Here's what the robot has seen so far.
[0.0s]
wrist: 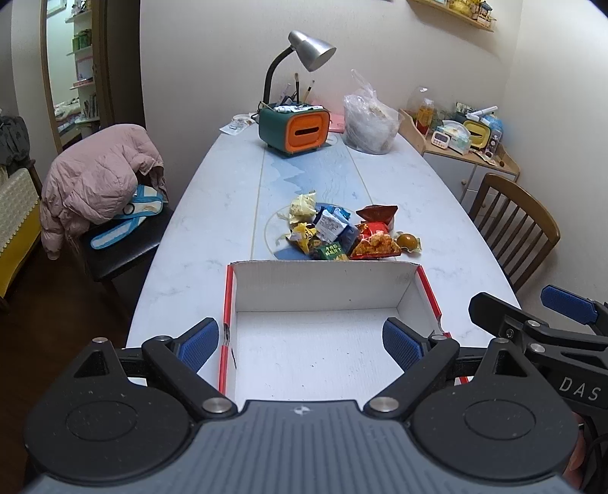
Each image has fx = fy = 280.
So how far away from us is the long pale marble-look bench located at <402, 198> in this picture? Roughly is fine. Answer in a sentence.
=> It's roughly 77 centimeters from the lens.
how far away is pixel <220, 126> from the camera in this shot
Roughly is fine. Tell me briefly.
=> Depth: 126 centimeters.
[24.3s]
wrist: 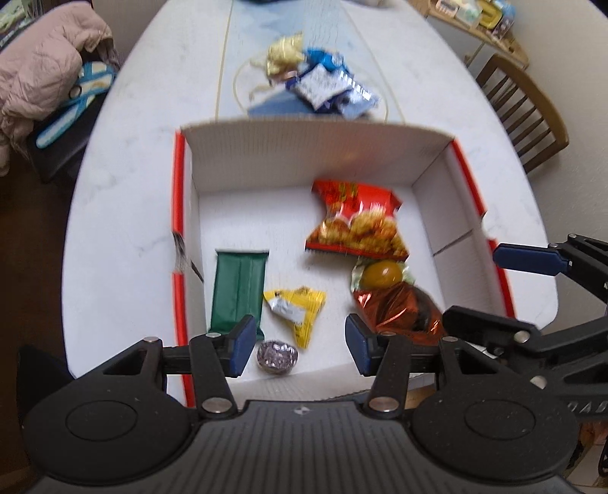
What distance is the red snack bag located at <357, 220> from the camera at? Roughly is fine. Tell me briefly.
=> About 26 centimeters.
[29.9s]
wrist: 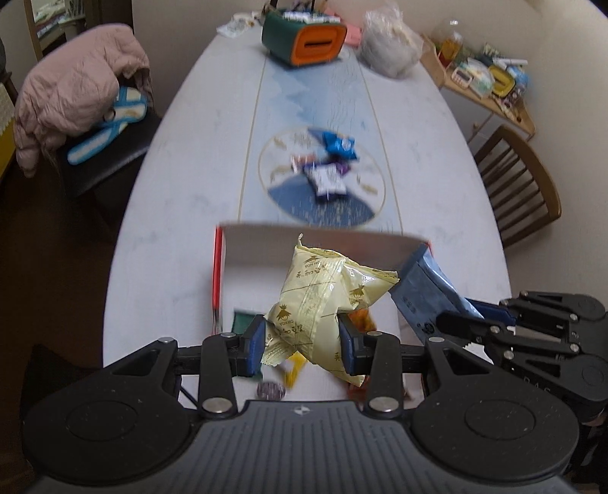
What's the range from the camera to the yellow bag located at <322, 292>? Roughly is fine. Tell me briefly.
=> Somewhere near 14 centimeters.
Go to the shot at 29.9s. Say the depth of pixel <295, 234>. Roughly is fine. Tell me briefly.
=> Maybe 35 centimeters.
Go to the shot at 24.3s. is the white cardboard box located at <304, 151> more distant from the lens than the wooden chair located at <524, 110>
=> Nope
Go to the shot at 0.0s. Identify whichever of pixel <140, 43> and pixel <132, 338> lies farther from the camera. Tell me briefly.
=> Pixel <140, 43>, I'd say.
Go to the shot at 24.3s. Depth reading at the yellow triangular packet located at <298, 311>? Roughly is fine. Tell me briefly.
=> Close to 25 centimeters.
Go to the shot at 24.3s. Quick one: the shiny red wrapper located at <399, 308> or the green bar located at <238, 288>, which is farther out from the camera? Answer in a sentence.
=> I'd go with the green bar.
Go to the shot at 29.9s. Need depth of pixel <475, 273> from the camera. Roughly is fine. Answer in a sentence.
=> I'd estimate 51 centimeters.
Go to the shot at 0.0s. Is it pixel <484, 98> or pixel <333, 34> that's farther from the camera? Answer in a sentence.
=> The farther one is pixel <484, 98>.
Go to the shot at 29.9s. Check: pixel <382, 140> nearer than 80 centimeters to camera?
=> Yep
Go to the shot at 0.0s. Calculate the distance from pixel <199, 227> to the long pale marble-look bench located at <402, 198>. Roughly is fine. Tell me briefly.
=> Close to 55 centimeters.
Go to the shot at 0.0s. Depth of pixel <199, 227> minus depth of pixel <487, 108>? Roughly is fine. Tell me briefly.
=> Estimated -54 centimeters.
